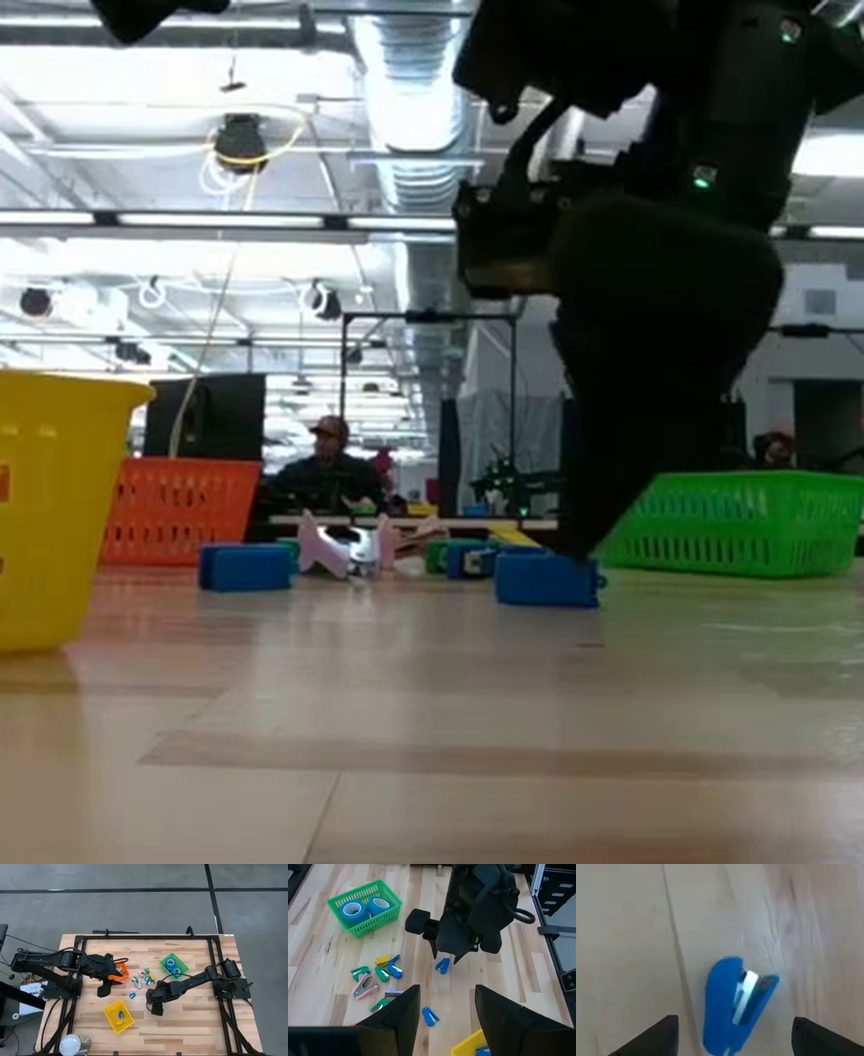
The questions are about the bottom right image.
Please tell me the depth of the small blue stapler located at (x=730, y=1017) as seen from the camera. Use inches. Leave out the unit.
4.5
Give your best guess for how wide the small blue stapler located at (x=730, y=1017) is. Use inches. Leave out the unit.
0.9
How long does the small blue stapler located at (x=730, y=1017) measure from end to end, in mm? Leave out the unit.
36
